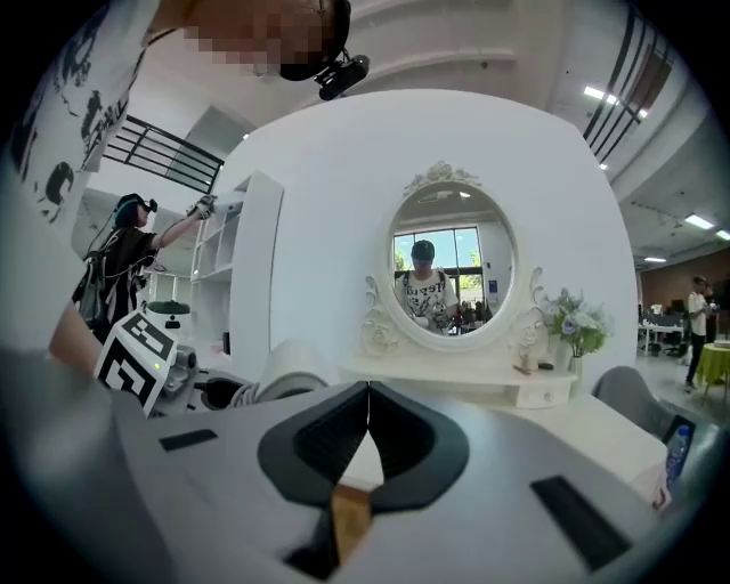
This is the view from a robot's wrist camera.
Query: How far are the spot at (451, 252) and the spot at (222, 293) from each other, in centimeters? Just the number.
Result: 160.0
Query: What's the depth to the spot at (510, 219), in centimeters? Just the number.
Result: 46.8
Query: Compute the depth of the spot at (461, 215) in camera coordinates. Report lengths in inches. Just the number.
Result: 22.4
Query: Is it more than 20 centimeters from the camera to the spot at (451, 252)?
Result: yes
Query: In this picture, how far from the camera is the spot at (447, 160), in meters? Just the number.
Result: 0.580
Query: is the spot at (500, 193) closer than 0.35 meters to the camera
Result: no
